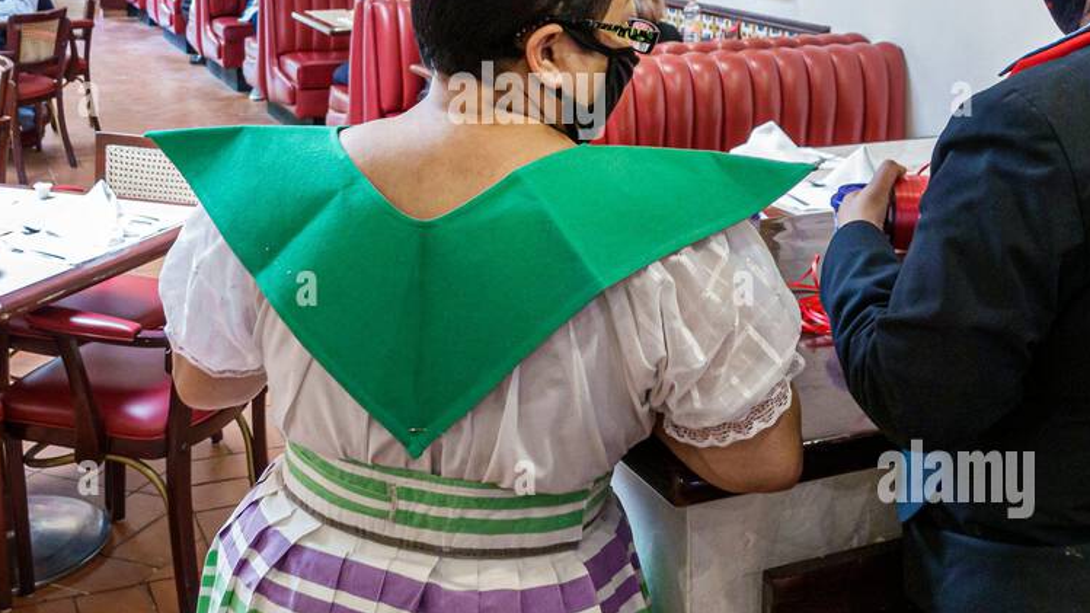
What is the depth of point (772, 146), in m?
3.652
